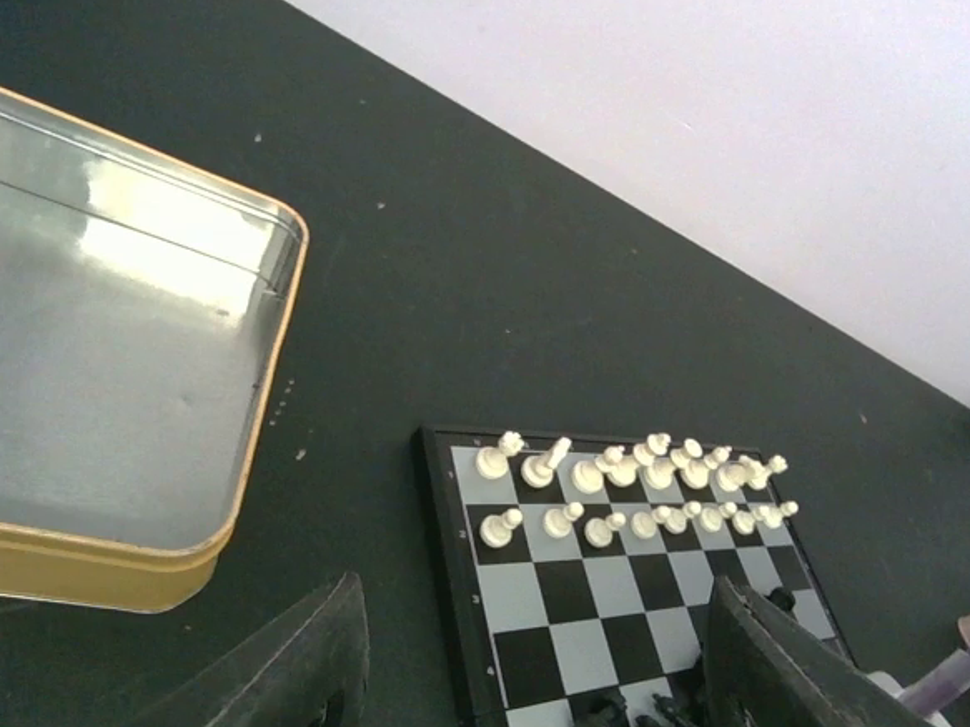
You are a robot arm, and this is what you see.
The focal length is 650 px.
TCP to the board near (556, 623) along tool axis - 164 mm
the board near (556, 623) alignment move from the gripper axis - 7 mm right, then 164 mm down
